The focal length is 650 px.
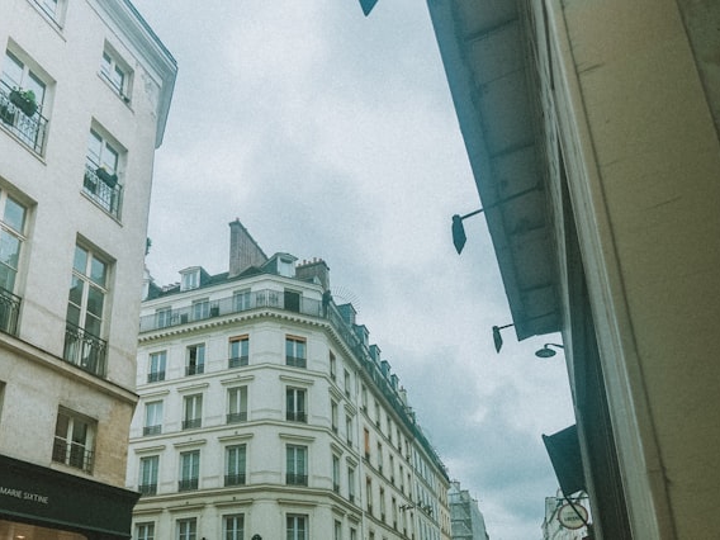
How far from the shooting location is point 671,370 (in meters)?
1.97

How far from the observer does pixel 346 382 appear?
137 ft

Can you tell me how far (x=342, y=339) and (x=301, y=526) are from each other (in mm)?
12004

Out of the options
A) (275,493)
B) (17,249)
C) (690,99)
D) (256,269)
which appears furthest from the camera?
(256,269)

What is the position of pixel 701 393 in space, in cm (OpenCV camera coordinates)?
(95, 35, 191)

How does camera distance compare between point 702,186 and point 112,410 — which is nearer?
point 702,186

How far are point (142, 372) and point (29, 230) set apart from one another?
27925 mm

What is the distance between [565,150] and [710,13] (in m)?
1.09

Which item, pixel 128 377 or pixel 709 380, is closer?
pixel 709 380

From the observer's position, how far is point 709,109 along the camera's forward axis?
224cm

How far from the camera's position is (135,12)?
16.1 m

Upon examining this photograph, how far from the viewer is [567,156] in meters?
3.42

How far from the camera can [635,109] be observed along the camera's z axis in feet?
7.80

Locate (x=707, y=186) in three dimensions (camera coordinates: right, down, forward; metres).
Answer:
(1.08, -0.26, 2.14)

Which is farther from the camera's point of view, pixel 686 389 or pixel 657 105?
pixel 657 105

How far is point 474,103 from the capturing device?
553 centimetres

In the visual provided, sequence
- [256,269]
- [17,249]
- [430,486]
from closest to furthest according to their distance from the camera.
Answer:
[17,249]
[256,269]
[430,486]

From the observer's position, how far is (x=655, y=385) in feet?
6.48

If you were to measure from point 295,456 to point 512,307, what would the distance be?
89.8 feet

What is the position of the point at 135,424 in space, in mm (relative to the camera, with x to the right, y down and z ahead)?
(-13252, 9050, 37299)

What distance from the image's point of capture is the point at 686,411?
191 cm

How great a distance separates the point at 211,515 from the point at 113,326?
75.0 feet

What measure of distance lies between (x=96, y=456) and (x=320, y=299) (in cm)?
2758
